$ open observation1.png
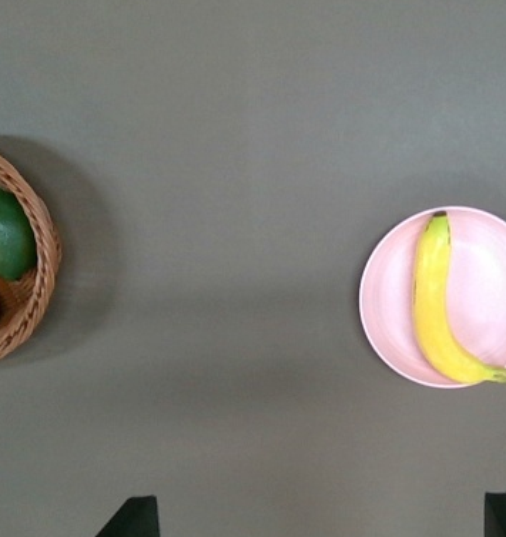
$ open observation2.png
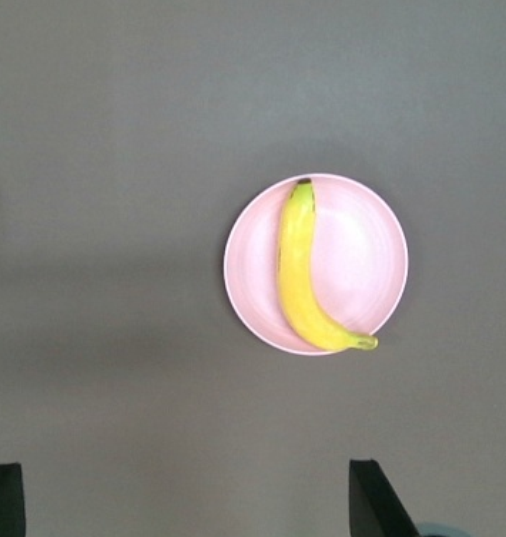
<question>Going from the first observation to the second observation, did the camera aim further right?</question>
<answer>yes</answer>
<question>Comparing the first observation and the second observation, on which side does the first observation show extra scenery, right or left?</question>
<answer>left</answer>
